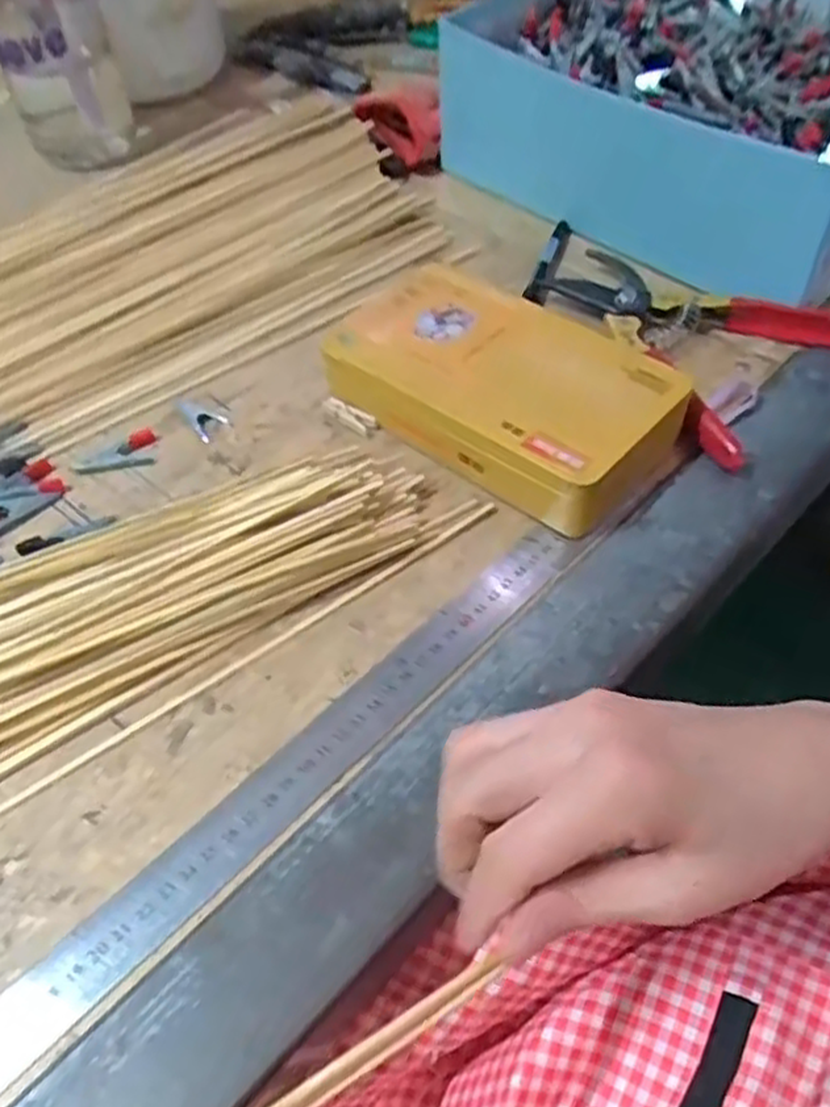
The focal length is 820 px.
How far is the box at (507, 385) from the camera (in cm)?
44.8
